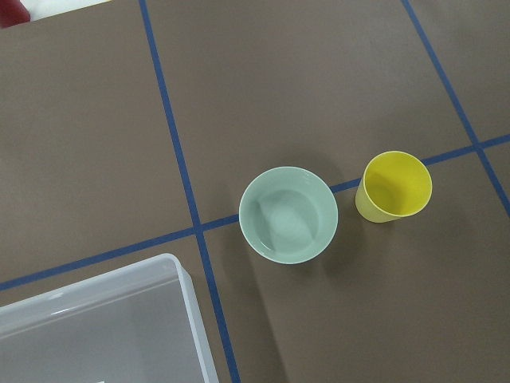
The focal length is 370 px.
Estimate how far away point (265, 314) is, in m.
0.460
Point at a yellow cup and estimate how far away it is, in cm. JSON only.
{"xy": [395, 185], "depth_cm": 48.5}
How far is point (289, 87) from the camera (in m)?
0.546
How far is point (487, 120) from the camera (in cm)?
52.4
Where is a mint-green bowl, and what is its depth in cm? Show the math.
Location: (288, 207)
Edge pixels: (254, 180), (323, 250)
Apparent size = √((323 - 254)² + (250 - 180)²) = 98 px
Physical size ≈ 12.2 cm
Depth = focal length × physical size / apparent size = 370 × 12.2 / 98 = 46.1 cm
